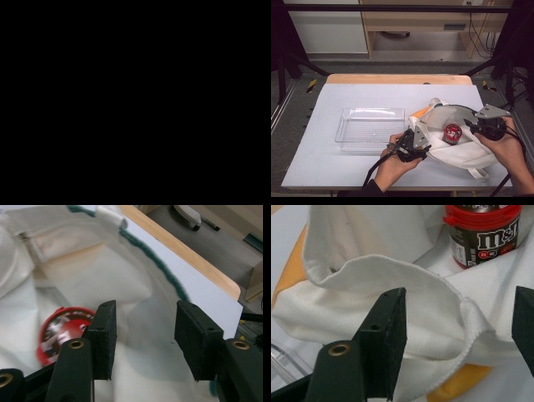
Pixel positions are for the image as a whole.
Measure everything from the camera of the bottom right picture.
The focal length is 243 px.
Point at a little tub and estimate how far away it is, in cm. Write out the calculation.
Location: (484, 215)
Opposite edges: (444, 217), (518, 217)
Apparent span = 518 - 444 = 74 px
True span ≈ 5.9 cm
Distance from the camera = focal length * true span / apparent span = 243 * 5.9 / 74 = 19.4 cm
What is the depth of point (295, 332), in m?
0.168
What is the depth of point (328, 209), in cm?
17.7
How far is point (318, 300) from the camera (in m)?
0.158
